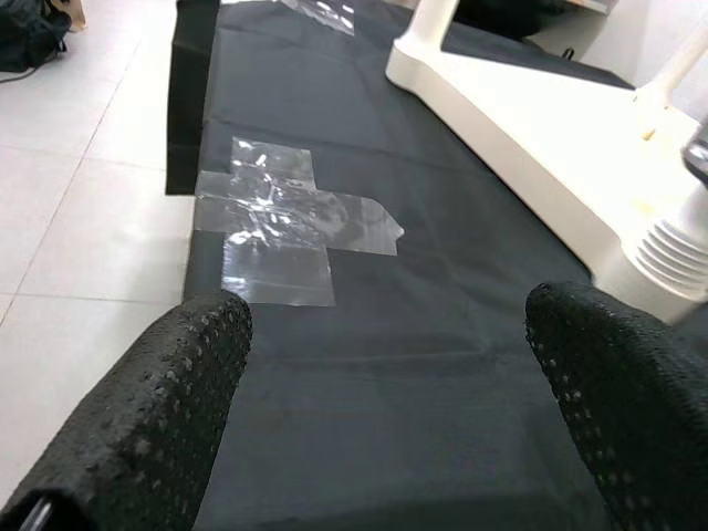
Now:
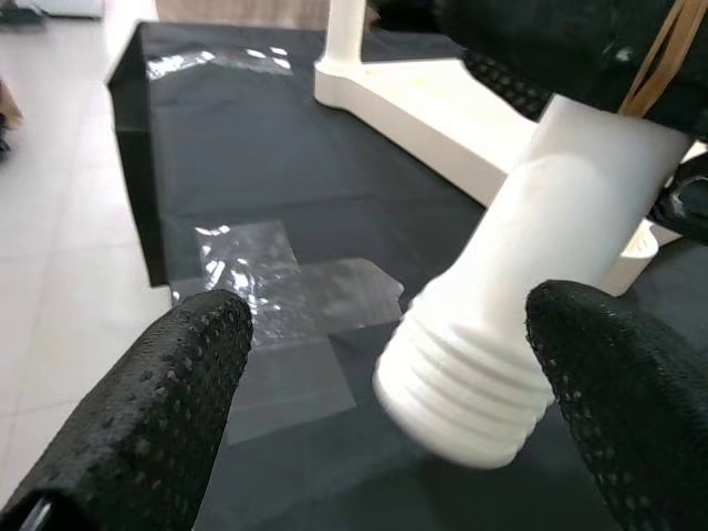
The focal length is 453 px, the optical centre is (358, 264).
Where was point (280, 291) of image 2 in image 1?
[294, 204]
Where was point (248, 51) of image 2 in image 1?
[318, 2]
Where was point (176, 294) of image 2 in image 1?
[204, 182]
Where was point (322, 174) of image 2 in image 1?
[358, 124]
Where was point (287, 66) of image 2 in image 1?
[349, 26]
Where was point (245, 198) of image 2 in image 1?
[283, 124]
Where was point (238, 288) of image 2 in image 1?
[258, 190]
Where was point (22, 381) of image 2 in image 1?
[29, 265]
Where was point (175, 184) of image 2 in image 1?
[224, 96]
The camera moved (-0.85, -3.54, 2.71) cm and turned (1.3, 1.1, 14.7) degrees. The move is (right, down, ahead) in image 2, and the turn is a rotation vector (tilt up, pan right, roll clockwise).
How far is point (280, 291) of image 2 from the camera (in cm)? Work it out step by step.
Match in image 1: (294, 204)
Lens distortion: small
Corrected for the turn = (294, 204) rotated by (-1.3, -1.1, -14.7) degrees = (274, 233)
Parallax in y = 233 - 291 = -58 px
Pixels from centre = 233 - 264 = -31 px
Depth = (focal length * move down - pixels from centre * move ahead) / parallax = (453 * (-3.54) - (-31) * 2.71) / (-58) = (-1603.62 - (-84.01)) / (-58) = -1519.61 / (-58) = 26.2 cm
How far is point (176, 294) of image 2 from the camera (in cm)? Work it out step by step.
Match in image 1: (204, 182)
Lens distortion: small
Corrected for the turn = (204, 182) rotated by (-1.3, -1.1, -14.7) degrees = (180, 235)
Parallax in y = 235 - 294 = -59 px
Pixels from centre = 235 - 264 = -29 px
Depth = (focal length * move down - pixels from centre * move ahead) / parallax = (453 * (-3.54) - (-29) * 2.71) / (-59) = (-1603.62 - (-78.59)) / (-59) = -1525.03 / (-59) = 25.8 cm
